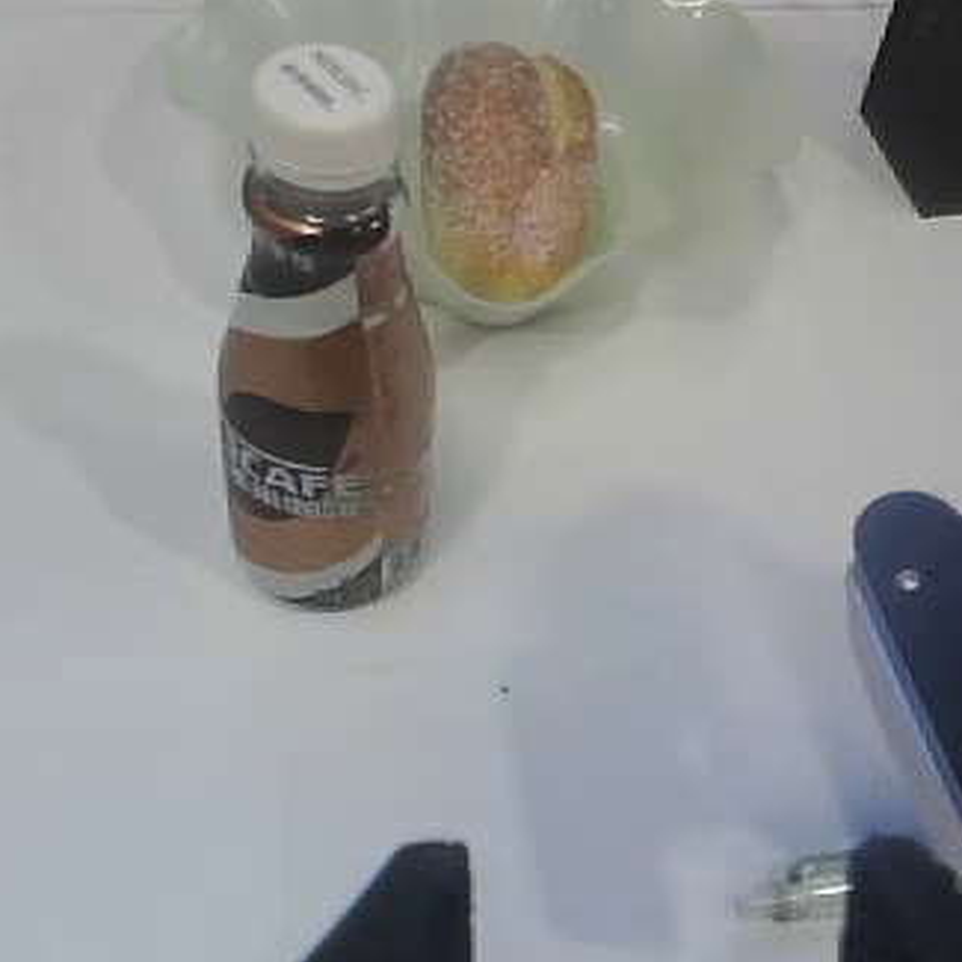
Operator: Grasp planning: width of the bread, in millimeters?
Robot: 60 millimetres
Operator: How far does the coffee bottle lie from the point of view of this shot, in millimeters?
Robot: 365 millimetres
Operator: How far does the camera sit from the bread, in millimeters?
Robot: 483 millimetres
